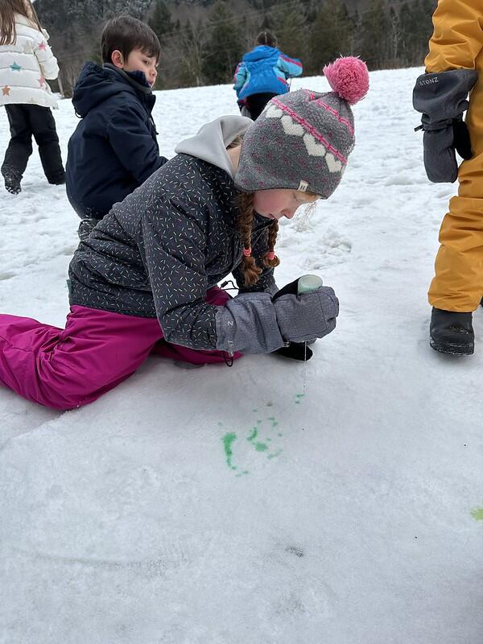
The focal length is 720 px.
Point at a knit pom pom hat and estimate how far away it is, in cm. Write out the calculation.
Pixel: (304, 135)
Endpoints: (249, 191), (365, 66)
Size in pixels = √((365 - 249)² + (191 - 66)²) = 171 px
Physical size ≈ 31.2 cm
Distance = focal length × physical size / size in pixels = 720 × 31.2 / 171 = 131.4 cm
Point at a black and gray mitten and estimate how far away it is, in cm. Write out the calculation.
Pixel: (443, 121)
Endpoints: (442, 182), (445, 72)
Size in pixels = √((445 - 442)² + (182 - 72)²) = 110 px
Physical size ≈ 23.9 cm
Distance = focal length × physical size / size in pixels = 720 × 23.9 / 110 = 156.4 cm
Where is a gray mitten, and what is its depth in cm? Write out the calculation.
Pixel: (275, 320)
Endpoints: (217, 330), (338, 309)
Size in pixels = √((338 - 217)² + (330 - 309)²) = 123 px
Physical size ≈ 23.8 cm
Distance = focal length × physical size / size in pixels = 720 × 23.8 / 123 = 139.3 cm
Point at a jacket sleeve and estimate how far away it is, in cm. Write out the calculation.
Pixel: (178, 272)
Endpoints: (165, 198), (192, 348)
Size in pixels = √((192 - 165)² + (348 - 198)²) = 152 px
Physical size ≈ 29.1 cm
Distance = focal length × physical size / size in pixels = 720 × 29.1 / 152 = 137.8 cm
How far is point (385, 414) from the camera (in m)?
1.441
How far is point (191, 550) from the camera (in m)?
1.196
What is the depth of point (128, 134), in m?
1.998
